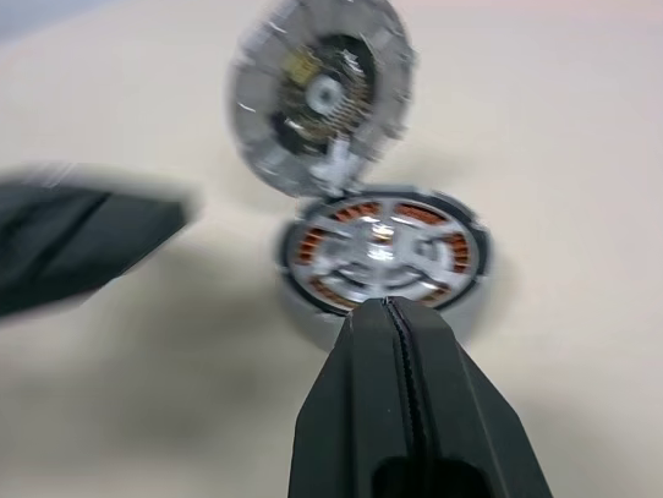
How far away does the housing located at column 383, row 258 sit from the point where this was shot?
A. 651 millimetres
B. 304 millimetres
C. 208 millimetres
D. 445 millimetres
C.
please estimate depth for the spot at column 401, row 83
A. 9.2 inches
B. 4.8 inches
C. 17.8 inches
A.
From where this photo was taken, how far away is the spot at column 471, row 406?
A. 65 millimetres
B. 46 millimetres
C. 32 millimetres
A.
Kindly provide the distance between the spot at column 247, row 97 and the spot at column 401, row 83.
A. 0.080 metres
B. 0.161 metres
A.
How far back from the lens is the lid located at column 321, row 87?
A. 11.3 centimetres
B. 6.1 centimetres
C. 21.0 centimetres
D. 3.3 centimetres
C.
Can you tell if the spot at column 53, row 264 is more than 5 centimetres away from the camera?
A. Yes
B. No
A.
